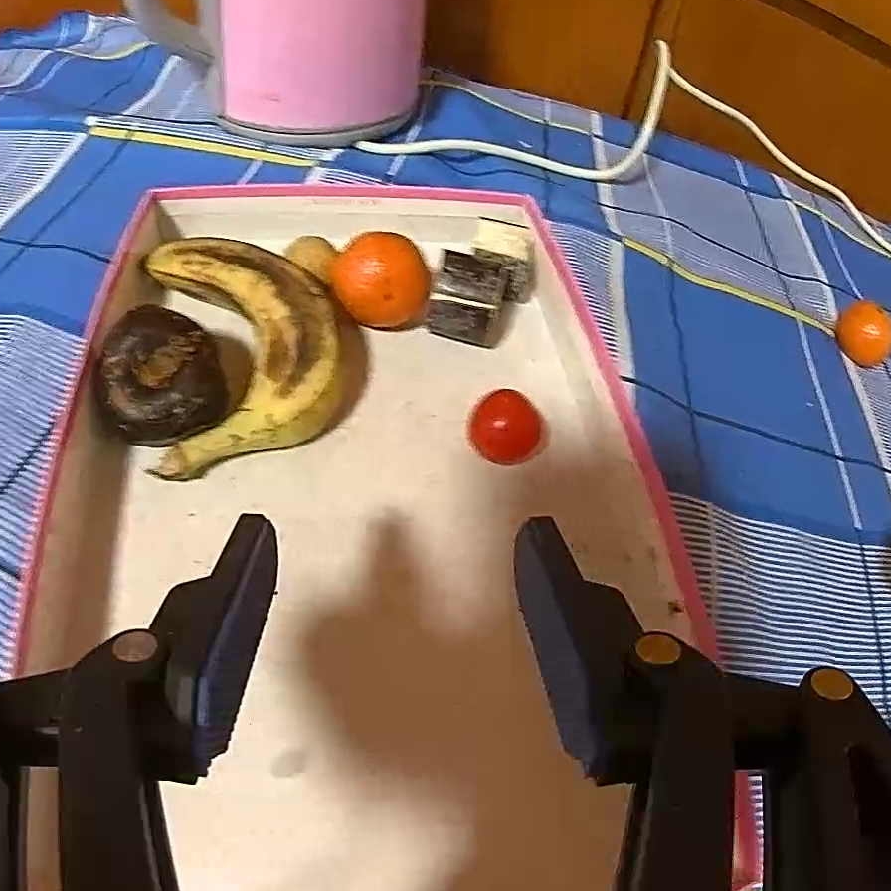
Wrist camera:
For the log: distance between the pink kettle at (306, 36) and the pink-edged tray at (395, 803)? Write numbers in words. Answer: thirty-five centimetres
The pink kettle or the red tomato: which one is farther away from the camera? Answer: the pink kettle
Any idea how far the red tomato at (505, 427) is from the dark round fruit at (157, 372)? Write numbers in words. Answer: twelve centimetres
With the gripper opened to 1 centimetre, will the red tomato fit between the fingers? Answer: no
